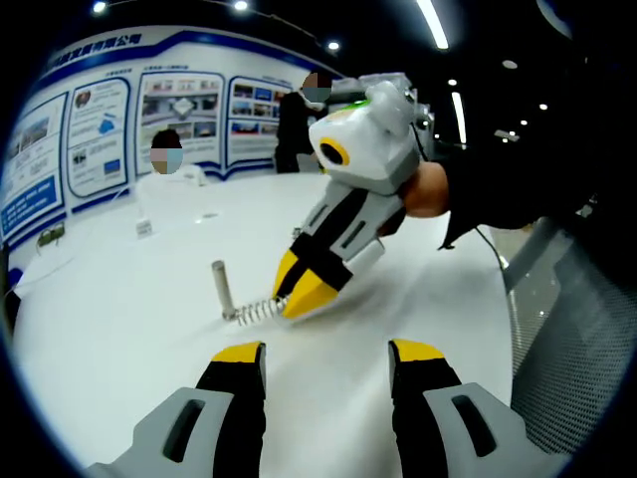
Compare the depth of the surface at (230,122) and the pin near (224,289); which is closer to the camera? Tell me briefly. The pin near (224,289), by the look of it.
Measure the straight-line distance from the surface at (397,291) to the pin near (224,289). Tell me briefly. The distance is about 18.4 centimetres.
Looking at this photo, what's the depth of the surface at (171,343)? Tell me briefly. The surface at (171,343) sits about 13.6 centimetres away.
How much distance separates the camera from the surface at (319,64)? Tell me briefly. Its depth is about 232.8 centimetres.
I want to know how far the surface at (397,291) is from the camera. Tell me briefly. 23.1 centimetres or so.
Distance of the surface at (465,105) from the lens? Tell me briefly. The camera is 252.0 centimetres from the surface at (465,105).
